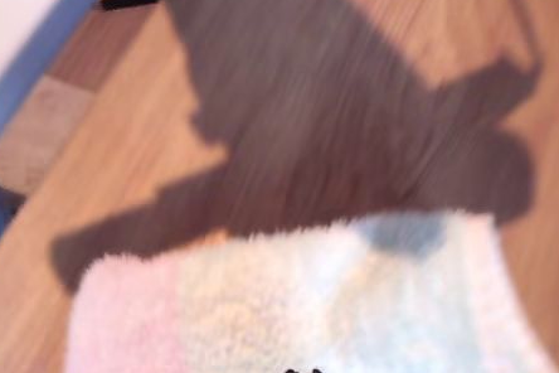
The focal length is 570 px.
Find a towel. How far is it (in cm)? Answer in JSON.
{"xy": [387, 303], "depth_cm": 18.6}
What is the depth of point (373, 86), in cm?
22.1
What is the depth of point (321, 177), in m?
0.203
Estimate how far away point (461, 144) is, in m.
0.214
